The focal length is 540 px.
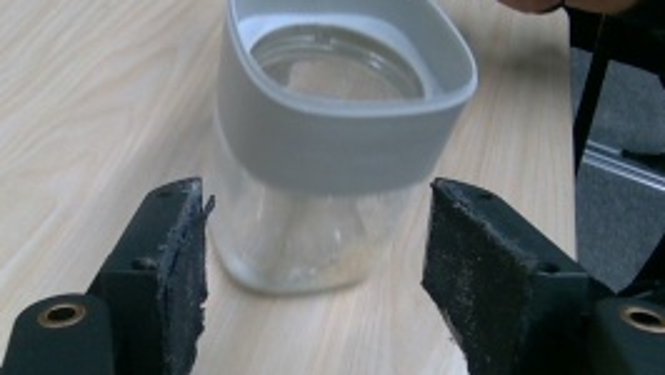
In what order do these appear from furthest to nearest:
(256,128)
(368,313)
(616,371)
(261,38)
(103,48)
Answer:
(103,48) > (368,313) > (261,38) > (256,128) > (616,371)

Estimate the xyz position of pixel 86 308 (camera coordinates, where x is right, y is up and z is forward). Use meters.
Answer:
(-0.031, -0.015, 0.065)

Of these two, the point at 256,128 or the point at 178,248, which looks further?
the point at 256,128

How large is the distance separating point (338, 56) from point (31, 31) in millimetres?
197

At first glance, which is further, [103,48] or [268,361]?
[103,48]

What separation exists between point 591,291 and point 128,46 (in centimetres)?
28.5

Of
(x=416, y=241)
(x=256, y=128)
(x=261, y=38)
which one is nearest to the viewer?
(x=256, y=128)

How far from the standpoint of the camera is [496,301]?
86 millimetres

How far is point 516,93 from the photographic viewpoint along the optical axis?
35.2 centimetres

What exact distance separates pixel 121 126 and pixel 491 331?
0.222m

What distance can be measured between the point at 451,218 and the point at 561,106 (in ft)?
0.937

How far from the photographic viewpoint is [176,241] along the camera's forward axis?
8.0cm

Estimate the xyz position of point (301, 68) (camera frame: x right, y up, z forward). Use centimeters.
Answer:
(-1.2, 4.4, 20.1)

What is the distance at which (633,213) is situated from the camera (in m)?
1.268

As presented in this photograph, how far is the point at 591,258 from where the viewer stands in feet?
3.785

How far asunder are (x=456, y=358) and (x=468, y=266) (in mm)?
139

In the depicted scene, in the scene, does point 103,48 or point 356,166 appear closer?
point 356,166

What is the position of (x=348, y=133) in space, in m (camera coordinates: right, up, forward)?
(0.004, 0.015, 0.149)

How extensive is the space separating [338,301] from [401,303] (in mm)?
27

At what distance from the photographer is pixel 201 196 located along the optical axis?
0.330 ft

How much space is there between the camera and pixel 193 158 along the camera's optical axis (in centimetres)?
25.8

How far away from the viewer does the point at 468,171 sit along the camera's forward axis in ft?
0.971

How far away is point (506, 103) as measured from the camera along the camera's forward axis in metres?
0.344
